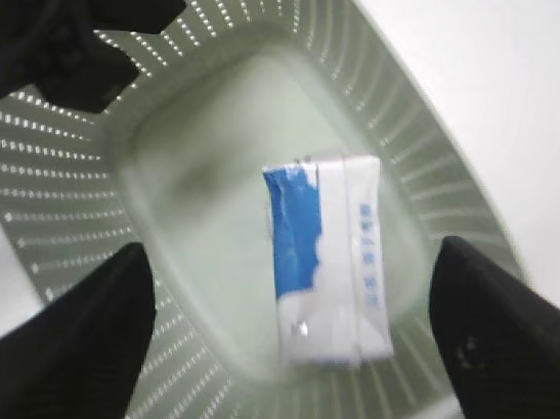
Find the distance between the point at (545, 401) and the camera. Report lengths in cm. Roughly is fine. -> 7 cm.
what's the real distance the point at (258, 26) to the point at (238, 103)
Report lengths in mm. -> 54 mm.
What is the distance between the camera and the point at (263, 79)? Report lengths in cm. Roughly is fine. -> 34 cm.
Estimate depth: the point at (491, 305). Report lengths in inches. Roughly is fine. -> 4 in.
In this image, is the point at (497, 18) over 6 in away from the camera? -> Yes.
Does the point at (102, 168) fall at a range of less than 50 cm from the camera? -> Yes.
